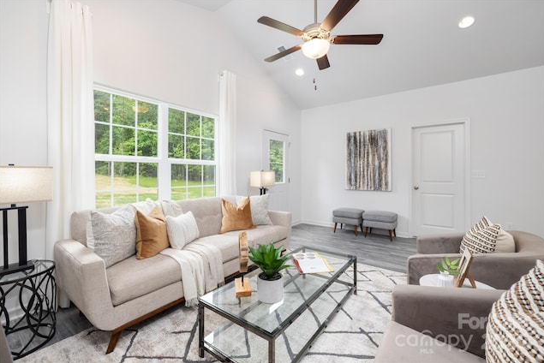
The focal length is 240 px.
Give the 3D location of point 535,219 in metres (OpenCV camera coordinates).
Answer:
(3.81, 0.55, 3.50)

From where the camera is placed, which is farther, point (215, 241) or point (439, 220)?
point (439, 220)

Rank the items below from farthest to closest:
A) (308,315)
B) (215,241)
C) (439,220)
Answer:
(439,220) → (215,241) → (308,315)

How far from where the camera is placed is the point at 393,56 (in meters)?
3.79

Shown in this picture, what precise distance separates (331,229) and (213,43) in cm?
400

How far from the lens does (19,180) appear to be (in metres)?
1.67

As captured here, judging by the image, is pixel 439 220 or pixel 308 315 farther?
pixel 439 220

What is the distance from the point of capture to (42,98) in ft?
6.98

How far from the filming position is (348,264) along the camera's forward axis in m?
2.12

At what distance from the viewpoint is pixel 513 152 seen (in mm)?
3617

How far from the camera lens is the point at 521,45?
10.6 ft

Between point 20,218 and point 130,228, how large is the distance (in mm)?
718

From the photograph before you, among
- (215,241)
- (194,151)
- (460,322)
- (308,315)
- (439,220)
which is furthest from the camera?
(439,220)

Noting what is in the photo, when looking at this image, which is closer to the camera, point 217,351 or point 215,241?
point 217,351

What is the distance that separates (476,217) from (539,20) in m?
2.71

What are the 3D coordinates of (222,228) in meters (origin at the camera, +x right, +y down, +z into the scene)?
(-0.61, 0.57, 2.97)

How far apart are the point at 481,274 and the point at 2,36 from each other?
13.0 ft

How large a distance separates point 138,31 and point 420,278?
375 centimetres

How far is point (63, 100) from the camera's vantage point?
2.16 meters

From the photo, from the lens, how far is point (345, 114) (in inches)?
201

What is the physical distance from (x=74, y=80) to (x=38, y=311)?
6.69 feet

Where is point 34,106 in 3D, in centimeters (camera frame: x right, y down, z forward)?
(-205, -65, 209)

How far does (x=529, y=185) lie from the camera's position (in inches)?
139
